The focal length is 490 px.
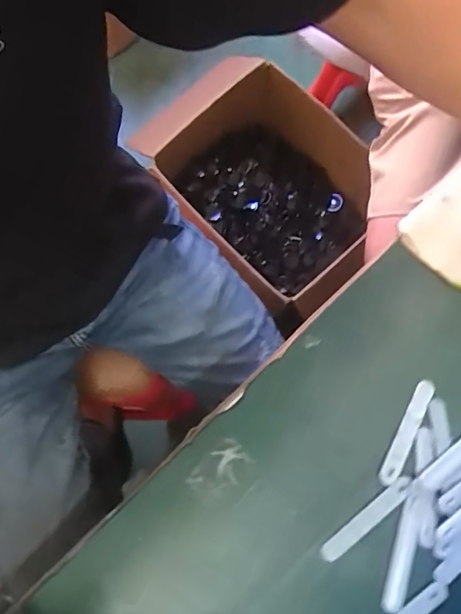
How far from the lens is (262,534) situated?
41.2cm

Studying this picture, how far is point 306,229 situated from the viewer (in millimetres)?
1085

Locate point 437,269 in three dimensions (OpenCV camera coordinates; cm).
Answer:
(19.2, -3.5, 45.7)

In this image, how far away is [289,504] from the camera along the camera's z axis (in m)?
0.41

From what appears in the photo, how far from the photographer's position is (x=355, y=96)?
1281 mm

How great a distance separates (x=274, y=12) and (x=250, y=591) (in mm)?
423

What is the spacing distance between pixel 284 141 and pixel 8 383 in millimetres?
789

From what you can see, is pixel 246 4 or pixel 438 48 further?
pixel 438 48

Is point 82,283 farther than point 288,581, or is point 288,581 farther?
point 82,283

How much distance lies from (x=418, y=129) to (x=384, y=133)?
0.175ft

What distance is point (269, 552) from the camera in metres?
0.41

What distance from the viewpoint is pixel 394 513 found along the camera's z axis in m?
0.41

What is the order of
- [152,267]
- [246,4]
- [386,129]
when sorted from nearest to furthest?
[246,4], [152,267], [386,129]

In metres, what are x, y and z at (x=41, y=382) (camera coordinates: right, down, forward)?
(-0.218, 0.087, 0.567)

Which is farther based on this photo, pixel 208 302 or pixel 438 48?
pixel 208 302

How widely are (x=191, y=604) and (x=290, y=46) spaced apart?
0.92 meters

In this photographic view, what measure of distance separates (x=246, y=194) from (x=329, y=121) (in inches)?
9.03

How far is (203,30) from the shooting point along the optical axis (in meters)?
0.31

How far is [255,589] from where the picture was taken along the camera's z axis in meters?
0.40

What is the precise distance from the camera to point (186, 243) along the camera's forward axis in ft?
2.05

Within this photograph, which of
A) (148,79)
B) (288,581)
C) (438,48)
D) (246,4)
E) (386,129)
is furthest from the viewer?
(148,79)

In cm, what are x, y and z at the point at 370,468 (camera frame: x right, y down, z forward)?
(11.9, 13.7, 41.8)

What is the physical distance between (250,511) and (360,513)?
92 mm
